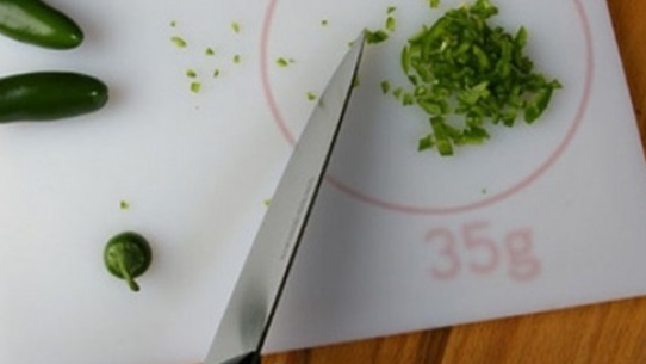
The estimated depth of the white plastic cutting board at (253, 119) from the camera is 799 millimeters.
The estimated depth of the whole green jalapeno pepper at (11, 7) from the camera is 798 millimeters.
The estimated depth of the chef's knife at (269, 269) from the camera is 750 millimeters.
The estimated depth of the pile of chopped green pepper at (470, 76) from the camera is 782 millimeters.
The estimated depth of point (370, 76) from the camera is 803 millimeters.
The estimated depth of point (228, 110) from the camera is 801 millimeters.
